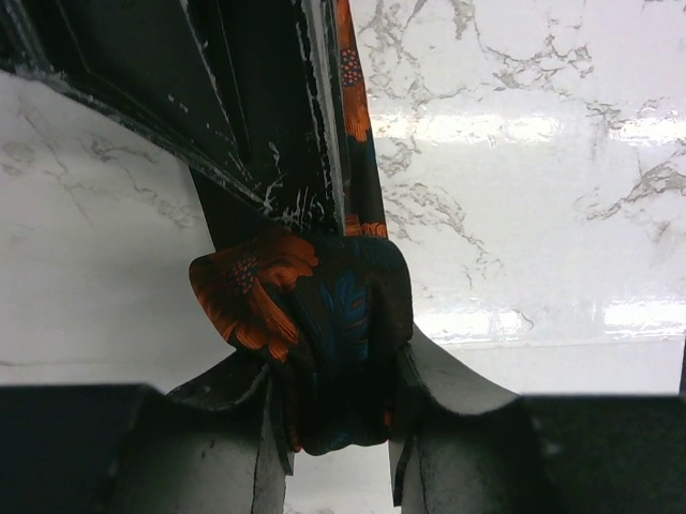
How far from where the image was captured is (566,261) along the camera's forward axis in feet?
0.596

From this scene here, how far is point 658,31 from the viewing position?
17.1cm

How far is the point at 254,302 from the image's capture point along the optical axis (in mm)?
103

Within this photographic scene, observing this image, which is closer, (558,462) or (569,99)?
(558,462)

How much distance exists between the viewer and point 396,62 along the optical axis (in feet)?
0.537

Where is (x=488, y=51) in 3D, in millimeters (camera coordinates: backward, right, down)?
(-166, 55, -82)

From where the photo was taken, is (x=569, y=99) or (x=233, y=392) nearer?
(x=233, y=392)

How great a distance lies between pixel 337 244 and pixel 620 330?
0.153 metres

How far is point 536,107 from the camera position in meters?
0.171

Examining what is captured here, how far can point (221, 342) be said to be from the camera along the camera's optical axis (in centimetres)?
17.3

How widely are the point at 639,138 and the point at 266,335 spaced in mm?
176

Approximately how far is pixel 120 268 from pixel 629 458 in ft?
0.571

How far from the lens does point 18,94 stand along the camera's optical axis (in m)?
0.153

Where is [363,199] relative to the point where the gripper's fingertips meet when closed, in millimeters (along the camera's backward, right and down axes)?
(-4, 7, -40)

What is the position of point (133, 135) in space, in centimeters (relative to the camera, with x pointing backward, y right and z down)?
(-15.9, -8.2, -4.7)

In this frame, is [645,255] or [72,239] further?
[645,255]

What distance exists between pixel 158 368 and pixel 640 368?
0.213 metres

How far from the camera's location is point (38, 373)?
16.8cm

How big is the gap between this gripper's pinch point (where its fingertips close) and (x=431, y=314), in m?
0.048

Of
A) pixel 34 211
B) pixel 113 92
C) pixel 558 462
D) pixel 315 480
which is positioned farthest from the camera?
pixel 34 211

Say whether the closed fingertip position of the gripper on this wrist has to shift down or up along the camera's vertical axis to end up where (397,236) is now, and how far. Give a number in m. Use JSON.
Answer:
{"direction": "up", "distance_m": 0.028}

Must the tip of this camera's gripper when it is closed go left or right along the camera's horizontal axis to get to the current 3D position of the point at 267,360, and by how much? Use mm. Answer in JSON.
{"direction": "left", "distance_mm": 17}

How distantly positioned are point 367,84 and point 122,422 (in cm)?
15.6

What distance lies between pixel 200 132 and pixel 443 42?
0.361 feet

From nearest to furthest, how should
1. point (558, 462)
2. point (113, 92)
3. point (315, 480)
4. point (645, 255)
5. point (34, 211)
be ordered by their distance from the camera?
point (558, 462), point (315, 480), point (113, 92), point (34, 211), point (645, 255)

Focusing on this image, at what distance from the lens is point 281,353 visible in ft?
0.320

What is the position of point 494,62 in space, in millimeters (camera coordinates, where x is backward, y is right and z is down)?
(-167, 58, -79)
